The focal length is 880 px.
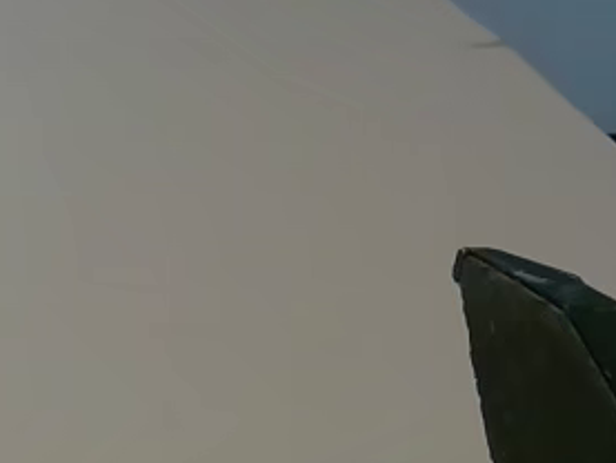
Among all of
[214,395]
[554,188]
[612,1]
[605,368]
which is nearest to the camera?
[605,368]

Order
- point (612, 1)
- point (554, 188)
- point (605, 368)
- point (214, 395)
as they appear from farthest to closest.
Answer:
point (612, 1), point (554, 188), point (214, 395), point (605, 368)

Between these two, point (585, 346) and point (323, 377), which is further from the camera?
point (323, 377)

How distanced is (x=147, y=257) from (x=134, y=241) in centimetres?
1.1

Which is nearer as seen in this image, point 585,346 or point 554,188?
point 585,346

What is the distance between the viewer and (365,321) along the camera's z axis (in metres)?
0.299

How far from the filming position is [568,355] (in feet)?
0.324

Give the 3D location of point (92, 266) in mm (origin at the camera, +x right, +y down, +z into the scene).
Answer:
(-76, 12, 304)

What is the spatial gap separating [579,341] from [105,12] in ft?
1.420

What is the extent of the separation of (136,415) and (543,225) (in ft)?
0.607

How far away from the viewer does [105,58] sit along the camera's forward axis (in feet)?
1.438

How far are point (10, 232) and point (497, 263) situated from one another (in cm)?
23.8

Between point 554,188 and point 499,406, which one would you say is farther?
point 554,188

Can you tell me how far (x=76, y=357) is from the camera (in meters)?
0.265

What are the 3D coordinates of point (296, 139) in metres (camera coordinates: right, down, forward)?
(-0.006, -0.041, 0.395)

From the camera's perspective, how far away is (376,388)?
27.3 cm

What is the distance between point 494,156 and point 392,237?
0.275 feet

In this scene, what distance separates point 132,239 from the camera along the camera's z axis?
31.9 cm

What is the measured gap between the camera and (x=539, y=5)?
3.426ft

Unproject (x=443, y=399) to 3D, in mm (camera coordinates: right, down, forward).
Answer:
(39, 50, 274)

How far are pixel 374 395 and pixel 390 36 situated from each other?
0.894 ft

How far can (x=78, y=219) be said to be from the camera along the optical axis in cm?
32.6

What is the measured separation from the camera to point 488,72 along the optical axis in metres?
0.471
